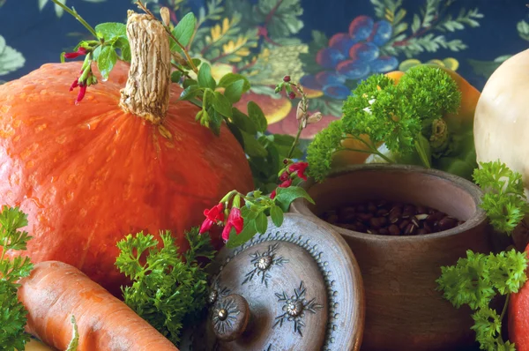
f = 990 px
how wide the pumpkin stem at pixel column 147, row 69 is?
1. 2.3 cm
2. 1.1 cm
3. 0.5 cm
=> 1
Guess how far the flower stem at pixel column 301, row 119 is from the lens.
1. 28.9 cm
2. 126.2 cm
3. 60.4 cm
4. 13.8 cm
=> 3
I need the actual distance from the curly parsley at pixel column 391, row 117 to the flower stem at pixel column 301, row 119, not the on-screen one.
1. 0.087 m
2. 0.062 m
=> 2
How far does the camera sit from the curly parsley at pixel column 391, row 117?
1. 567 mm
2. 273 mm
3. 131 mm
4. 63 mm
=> 1
